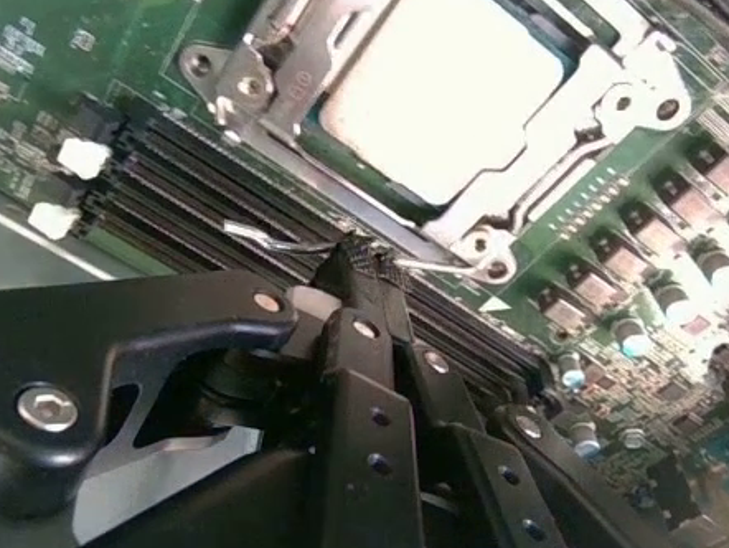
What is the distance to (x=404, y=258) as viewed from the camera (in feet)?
0.59

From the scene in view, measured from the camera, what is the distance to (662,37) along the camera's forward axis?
149 millimetres

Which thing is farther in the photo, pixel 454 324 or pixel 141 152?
pixel 454 324

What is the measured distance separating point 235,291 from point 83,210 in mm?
75

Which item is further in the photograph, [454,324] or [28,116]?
[454,324]

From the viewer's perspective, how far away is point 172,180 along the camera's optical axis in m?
0.17

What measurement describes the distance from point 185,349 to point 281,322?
0.02 metres

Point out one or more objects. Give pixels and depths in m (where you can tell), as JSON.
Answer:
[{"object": "cpu cover", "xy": [606, 99], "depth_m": 0.152}, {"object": "thin silver wire lever", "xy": [259, 233]}]

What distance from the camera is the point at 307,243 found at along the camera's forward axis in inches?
7.04

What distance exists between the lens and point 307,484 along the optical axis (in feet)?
0.26

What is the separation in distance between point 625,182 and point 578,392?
0.07 meters

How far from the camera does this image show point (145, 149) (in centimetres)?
16.0

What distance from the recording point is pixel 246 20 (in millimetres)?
149

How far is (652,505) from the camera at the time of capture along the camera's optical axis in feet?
0.75

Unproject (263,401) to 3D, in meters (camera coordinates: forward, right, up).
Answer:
(0.110, -0.017, -0.022)

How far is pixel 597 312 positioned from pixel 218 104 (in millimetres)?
119

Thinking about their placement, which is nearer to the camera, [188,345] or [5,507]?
[5,507]

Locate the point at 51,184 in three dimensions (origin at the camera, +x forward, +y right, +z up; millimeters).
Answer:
(152, -74, 21)
